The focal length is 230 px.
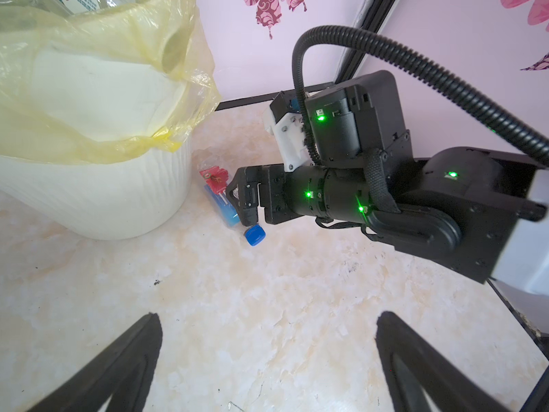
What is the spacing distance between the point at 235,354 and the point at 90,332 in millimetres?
191

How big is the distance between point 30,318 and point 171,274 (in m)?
0.170

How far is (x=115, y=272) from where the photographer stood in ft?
1.087

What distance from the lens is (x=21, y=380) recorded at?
10.38 inches

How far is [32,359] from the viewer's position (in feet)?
0.894

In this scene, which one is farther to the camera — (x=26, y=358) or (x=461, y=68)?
(x=461, y=68)

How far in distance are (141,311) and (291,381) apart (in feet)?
0.749

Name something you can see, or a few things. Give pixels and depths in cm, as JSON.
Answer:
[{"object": "bottle", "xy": [219, 192], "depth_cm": 36.8}]

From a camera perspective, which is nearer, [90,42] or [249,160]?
[90,42]

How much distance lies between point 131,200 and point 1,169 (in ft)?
0.353

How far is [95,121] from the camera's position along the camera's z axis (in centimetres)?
15.0

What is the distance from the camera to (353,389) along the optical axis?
1.136 feet

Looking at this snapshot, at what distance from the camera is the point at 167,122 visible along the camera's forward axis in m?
0.212

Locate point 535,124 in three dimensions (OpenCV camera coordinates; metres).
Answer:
(0.450, -0.132, 0.406)

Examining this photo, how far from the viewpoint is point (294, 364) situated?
34.1 centimetres

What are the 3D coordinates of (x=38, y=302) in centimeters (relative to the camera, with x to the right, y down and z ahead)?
(-31.0, 11.8, 29.5)

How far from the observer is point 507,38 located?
397mm

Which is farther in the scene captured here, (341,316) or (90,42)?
(341,316)
